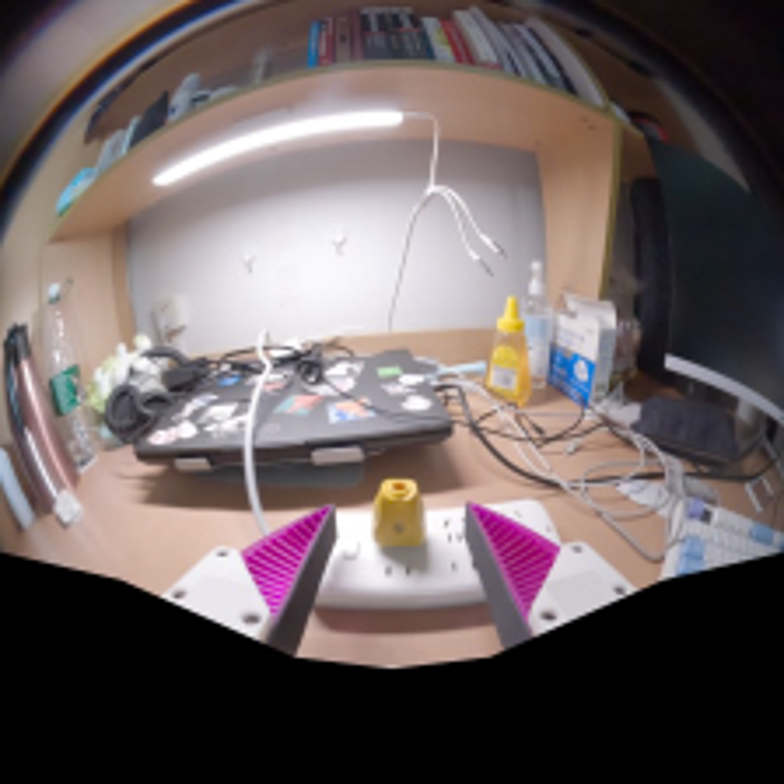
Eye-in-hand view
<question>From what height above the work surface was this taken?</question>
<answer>The camera is at 7.8 inches.</answer>
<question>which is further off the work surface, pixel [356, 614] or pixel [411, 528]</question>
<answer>Pixel [411, 528] is higher.</answer>
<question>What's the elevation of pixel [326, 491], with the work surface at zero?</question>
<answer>It's 0.0 inches up.</answer>
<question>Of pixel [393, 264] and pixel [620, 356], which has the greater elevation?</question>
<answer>It's pixel [393, 264].</answer>
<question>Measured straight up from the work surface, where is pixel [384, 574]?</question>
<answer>Its height is 1.1 inches.</answer>
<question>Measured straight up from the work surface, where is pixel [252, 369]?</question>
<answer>It's 2.6 inches up.</answer>
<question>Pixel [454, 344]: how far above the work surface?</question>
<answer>It's 2.0 inches up.</answer>
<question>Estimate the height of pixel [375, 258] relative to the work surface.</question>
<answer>Its height is 8.3 inches.</answer>
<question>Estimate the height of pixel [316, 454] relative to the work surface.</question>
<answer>Its height is 1.8 inches.</answer>
